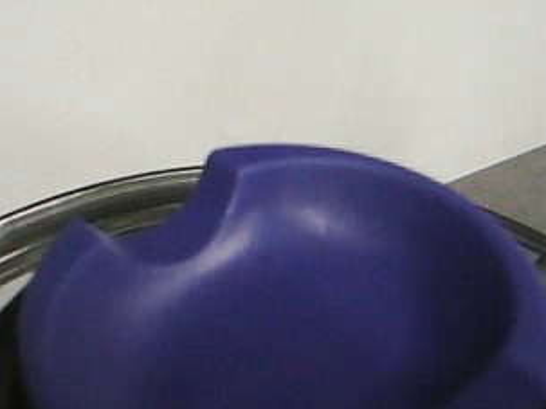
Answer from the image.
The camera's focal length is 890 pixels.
Distance of the point at (x=469, y=81) from the lens? Answer in millimetres. Answer in JSON.
Answer:
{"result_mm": 706}
What's the distance between the point at (x=294, y=292) and the point at (x=218, y=63)? Answer in millimetres. Answer in JSON.
Answer:
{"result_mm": 444}
hey which is further back, the point at (x=294, y=292) or the point at (x=35, y=132)
Answer in JSON.
Answer:
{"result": "point at (x=35, y=132)"}
Please determine whether the point at (x=251, y=154) is closer to the camera than the point at (x=92, y=172). Answer in JSON.
Answer:
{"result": true}
